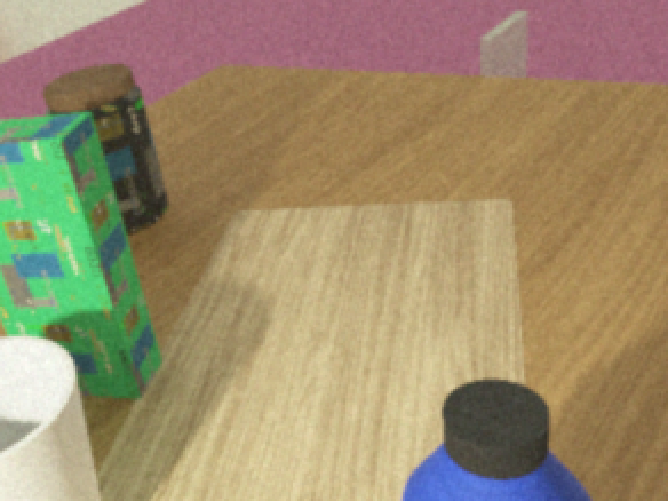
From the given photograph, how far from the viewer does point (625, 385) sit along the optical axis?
441 mm

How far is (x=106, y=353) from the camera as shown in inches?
17.52

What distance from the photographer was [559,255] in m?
0.558

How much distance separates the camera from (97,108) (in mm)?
599

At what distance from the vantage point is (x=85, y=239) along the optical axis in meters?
0.402

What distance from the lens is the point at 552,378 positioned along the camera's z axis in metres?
0.450

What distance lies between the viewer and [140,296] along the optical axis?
0.461 meters

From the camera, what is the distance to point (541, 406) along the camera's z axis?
0.238 m

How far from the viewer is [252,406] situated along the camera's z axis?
1.470 ft
